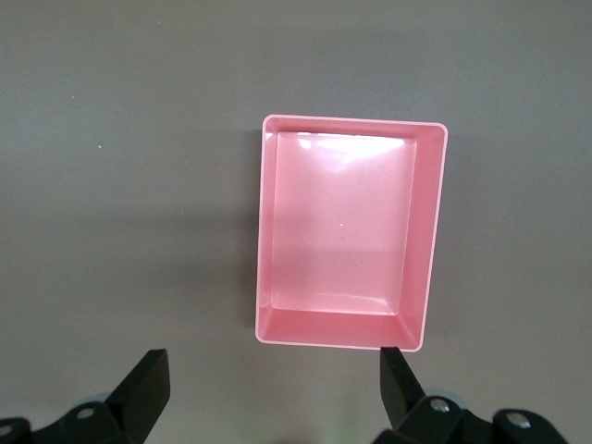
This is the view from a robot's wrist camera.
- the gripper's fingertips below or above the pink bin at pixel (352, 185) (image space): below
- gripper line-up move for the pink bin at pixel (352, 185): 10.2 cm to the right and 7.2 cm up
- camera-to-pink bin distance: 57.3 cm
